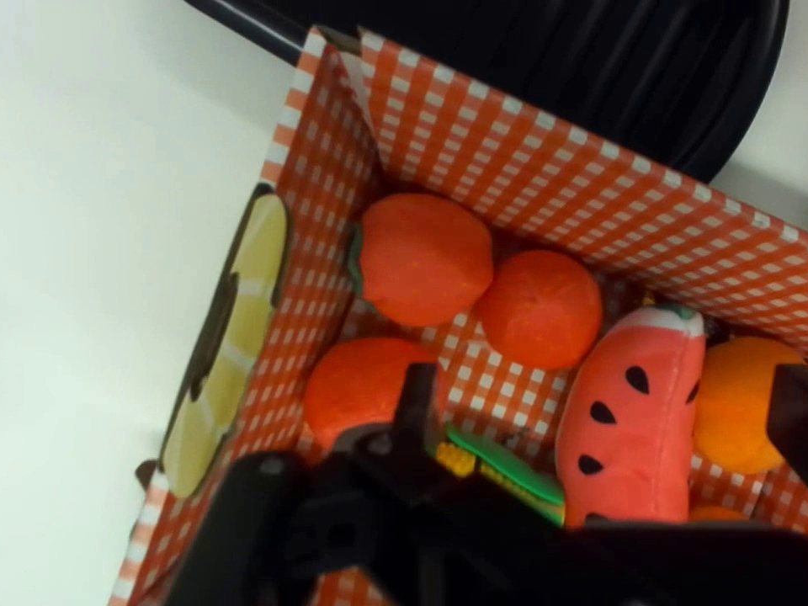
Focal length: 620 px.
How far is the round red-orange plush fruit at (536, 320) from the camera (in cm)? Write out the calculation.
Actual span ≈ 4.7 cm
Edge pixels: (513, 360), (573, 259)
Span in pixels = sqrt((573 - 513)^2 + (360 - 259)^2) = 117 px
Distance = focal length * actual span / span in pixels = 620 * 4.7 / 117 = 24.9 cm
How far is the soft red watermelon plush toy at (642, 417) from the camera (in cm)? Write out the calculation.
Actual span ≈ 4.9 cm
Edge pixels: (566, 410), (693, 423)
Span in pixels = sqrt((693 - 566)^2 + (423 - 410)^2) = 128 px
Distance = focal length * actual span / span in pixels = 620 * 4.9 / 128 = 23.7 cm
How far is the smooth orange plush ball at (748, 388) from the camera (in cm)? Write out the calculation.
Actual span ≈ 5.7 cm
Edge pixels: (730, 470), (759, 338)
Span in pixels = sqrt((759 - 730)^2 + (470 - 338)^2) = 135 px
Distance = focal length * actual span / span in pixels = 620 * 5.7 / 135 = 26.2 cm
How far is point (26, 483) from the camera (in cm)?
26.1
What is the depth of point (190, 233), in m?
0.262
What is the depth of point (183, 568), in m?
0.086
